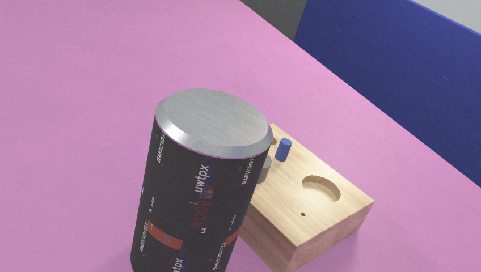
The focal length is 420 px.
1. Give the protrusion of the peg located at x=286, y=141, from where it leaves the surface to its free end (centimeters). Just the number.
1.8
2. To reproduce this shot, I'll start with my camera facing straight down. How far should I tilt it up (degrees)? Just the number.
59
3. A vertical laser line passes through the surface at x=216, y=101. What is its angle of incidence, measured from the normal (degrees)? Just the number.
0
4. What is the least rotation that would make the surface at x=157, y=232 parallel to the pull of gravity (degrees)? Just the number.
0
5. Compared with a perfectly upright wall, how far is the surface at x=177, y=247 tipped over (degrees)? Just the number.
0
